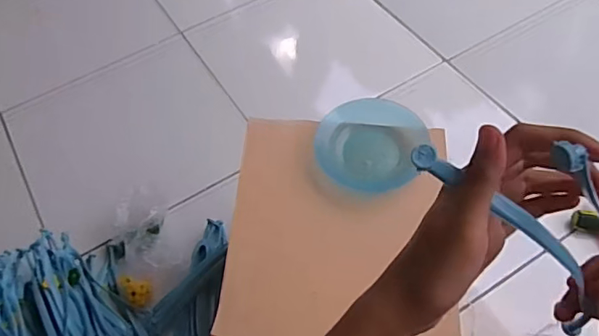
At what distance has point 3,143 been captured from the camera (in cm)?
98.2

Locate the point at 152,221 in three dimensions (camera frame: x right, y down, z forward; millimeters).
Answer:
(-226, 83, 809)

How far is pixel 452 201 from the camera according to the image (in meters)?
0.264

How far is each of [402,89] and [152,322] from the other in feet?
2.036

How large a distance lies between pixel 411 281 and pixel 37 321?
0.644m

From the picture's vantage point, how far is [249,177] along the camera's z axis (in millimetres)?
602

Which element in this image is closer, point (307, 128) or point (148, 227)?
point (307, 128)

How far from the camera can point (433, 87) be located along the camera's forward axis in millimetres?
1008

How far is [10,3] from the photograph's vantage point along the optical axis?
1.395 metres

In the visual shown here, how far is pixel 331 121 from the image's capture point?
61.8 cm

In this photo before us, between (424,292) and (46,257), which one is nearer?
(424,292)

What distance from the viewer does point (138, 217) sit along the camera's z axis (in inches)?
32.93

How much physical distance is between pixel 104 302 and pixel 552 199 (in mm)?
650

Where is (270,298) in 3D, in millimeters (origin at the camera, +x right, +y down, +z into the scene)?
(-30, 134, 540)

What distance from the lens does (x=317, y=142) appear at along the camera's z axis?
617 millimetres

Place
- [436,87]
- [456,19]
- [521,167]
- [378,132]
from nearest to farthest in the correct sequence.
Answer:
1. [521,167]
2. [378,132]
3. [436,87]
4. [456,19]

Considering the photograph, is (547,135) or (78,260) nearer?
(547,135)

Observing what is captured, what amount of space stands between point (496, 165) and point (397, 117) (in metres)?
0.369

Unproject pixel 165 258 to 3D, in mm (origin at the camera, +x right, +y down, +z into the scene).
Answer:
(-195, 131, 766)

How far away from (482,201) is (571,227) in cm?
63.7

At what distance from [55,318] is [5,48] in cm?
95.9

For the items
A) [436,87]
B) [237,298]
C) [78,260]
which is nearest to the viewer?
[237,298]

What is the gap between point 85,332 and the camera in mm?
706
